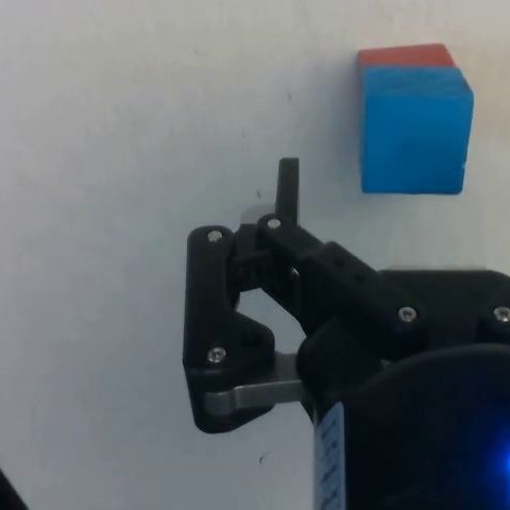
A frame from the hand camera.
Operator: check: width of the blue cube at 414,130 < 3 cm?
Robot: No
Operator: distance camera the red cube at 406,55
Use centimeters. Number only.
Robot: 35.6
